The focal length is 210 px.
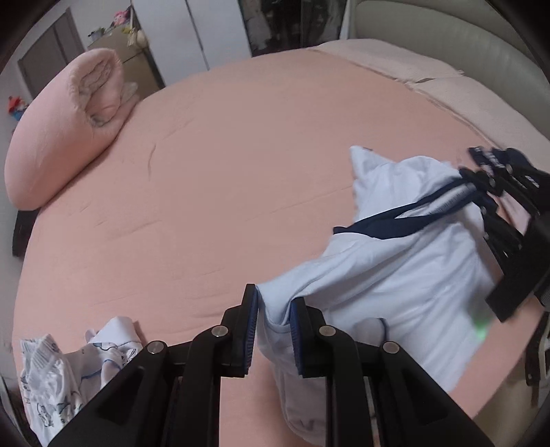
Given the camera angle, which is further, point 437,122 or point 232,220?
point 437,122

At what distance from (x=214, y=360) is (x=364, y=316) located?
13.5 cm

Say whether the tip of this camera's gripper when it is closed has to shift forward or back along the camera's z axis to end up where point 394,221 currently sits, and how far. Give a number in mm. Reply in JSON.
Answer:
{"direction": "forward", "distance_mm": 30}

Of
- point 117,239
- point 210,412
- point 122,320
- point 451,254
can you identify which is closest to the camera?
point 210,412

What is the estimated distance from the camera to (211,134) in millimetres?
412

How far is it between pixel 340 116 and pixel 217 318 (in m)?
0.439

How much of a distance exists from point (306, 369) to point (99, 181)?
2.114 ft

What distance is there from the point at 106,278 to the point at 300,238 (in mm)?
308

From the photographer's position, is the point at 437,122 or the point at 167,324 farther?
the point at 437,122

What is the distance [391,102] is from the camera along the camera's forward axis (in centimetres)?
42.0

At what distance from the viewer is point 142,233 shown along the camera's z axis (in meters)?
0.293

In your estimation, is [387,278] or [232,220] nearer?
[387,278]

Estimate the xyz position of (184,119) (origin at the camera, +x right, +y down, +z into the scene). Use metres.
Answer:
(-0.248, -0.323, 0.494)

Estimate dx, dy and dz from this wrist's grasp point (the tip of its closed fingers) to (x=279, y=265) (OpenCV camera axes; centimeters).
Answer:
(0.8, -0.1, 10.1)

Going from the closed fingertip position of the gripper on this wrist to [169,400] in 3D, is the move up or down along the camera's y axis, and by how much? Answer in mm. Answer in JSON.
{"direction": "down", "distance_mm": 22}

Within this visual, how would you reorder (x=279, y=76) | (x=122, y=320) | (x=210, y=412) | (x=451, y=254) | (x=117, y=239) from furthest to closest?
1. (x=279, y=76)
2. (x=117, y=239)
3. (x=122, y=320)
4. (x=451, y=254)
5. (x=210, y=412)

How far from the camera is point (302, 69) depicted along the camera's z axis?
62.9 cm

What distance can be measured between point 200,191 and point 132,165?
0.274 m

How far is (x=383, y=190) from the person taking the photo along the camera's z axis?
19.9cm

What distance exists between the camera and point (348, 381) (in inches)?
1.99

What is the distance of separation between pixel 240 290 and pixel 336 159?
24.2 centimetres

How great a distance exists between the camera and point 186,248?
264 mm

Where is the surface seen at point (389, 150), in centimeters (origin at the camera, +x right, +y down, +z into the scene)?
(20.7, -15.0, 31.2)

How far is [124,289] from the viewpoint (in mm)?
244

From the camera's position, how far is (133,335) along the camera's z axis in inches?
7.35

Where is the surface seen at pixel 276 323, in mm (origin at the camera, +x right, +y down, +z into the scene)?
(2, 50, 112)

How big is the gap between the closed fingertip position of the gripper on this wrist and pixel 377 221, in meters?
0.109
